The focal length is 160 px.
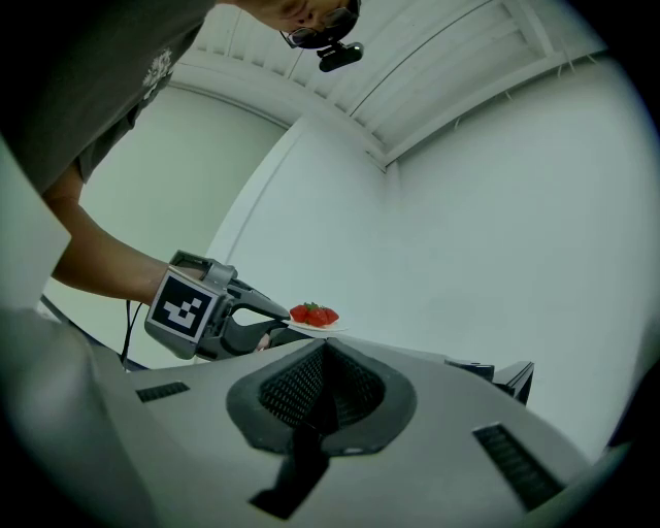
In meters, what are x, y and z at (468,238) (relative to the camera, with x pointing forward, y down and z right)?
(0.681, -0.133, 0.743)

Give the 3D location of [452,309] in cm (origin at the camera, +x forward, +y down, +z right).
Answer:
(65.9, 23.5, 61.1)

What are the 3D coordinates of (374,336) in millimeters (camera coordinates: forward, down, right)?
(939, 474, 284)

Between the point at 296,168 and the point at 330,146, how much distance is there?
462 mm

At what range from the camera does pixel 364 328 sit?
0.914m

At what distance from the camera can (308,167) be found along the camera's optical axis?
95.6 cm

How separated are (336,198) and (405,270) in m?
0.668

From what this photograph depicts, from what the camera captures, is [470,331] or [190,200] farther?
[190,200]

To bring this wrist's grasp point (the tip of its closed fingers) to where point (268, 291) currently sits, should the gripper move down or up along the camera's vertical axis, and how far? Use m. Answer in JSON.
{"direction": "down", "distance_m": 0.077}

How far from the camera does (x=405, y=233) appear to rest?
106.0 centimetres

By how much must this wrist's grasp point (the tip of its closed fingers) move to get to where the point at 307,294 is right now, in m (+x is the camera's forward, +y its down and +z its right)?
(0.680, 0.106, -0.110)

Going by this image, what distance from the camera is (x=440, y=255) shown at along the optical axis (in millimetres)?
800

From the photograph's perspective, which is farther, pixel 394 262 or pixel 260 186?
pixel 394 262

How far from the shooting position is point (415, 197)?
1078 mm

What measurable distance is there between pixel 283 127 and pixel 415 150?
1250 millimetres

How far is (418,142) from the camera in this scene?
3.726 feet

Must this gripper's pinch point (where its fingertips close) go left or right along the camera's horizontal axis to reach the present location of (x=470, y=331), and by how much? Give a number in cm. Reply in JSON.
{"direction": "right", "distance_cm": 65.4}

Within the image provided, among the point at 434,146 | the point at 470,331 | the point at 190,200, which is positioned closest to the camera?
the point at 470,331

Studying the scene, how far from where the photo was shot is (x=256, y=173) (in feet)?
2.454

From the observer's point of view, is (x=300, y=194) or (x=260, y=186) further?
(x=300, y=194)

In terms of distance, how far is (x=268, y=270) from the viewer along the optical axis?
0.714 metres

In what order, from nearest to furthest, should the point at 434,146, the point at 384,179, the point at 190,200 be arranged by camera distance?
the point at 190,200, the point at 434,146, the point at 384,179

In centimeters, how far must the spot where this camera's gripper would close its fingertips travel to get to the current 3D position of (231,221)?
75.0

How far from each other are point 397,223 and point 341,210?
0.440 m

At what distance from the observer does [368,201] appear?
118.7 cm

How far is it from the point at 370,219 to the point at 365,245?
0.246 metres

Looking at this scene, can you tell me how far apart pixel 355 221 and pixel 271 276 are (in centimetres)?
67.1
